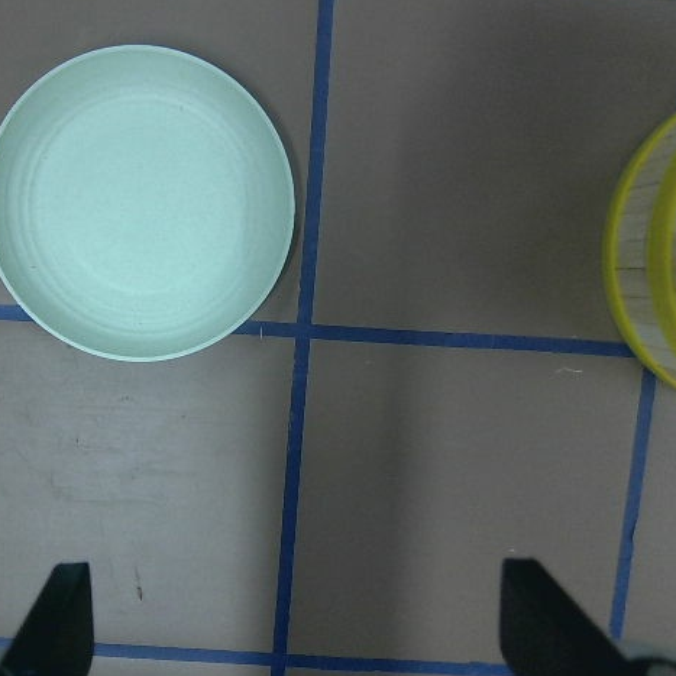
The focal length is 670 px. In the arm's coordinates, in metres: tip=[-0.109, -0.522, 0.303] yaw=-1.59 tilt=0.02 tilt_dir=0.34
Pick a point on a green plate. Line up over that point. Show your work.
Green plate: at (138, 188)
Going straight down, the gripper lands at: (261, 380)
Gap right in the picture ~ -0.082 m
Gap up in the picture ~ 0.130 m
Picture right, in the arm's axes = (cos(yaw), sin(yaw)) = (cos(-1.59), sin(-1.59)) = (-0.019, -1.000)
Picture up, in the arm's axes = (-sin(yaw), cos(yaw)) = (1.000, -0.019)
Move = gap right * picture right + gap up * picture up = -0.082 * (-0.019, -1.000) + 0.130 * (1.000, -0.019) = (0.132, 0.080) m
Goal = tip + move = (-0.109, -0.522) + (0.132, 0.080) = (0.023, -0.442) m
Distance to move = sqrt(0.132**2 + 0.080**2) = 0.154 m
Already lined up (within 0.02 m)? 0.154 >= 0.02, so no
